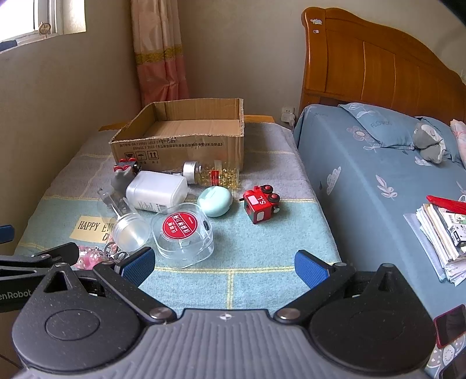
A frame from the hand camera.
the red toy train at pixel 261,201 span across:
5.3 centimeters
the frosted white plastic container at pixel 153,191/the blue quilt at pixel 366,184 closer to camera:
The frosted white plastic container
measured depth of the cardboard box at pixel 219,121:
56.1 centimeters
